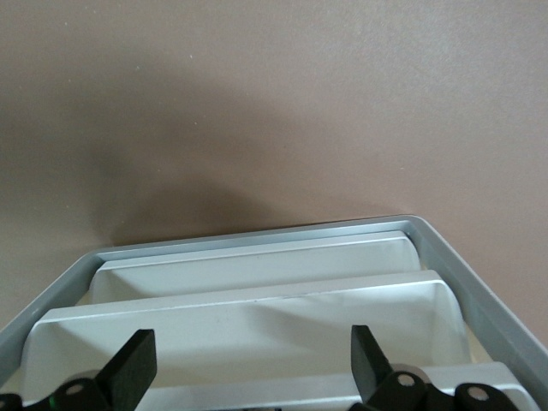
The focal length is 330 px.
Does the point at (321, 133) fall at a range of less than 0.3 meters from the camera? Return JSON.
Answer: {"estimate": true}
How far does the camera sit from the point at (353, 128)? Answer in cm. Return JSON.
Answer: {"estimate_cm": 24.3}
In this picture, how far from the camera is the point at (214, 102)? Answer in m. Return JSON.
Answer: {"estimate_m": 0.239}
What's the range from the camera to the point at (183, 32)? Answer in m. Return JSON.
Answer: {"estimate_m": 0.221}
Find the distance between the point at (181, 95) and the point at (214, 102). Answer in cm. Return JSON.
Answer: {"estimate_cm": 2.4}
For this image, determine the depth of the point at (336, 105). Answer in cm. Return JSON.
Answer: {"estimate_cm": 23.7}
